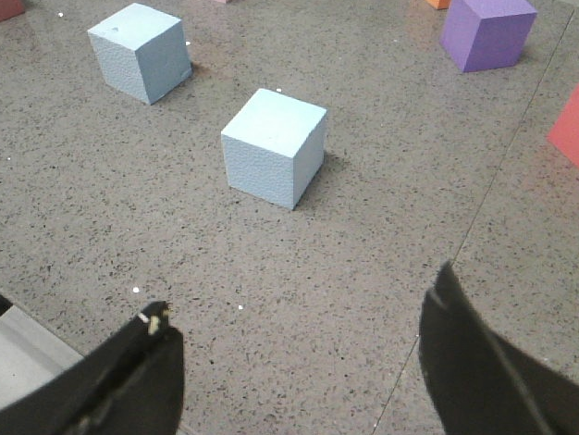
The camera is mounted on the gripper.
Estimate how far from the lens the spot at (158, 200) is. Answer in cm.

Approx. 36.5cm.

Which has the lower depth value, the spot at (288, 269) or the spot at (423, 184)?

The spot at (288, 269).

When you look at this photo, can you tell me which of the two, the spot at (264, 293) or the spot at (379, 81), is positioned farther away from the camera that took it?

The spot at (379, 81).

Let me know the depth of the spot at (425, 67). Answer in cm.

Approx. 47.8cm.

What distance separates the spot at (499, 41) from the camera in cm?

Approx. 44.9cm.

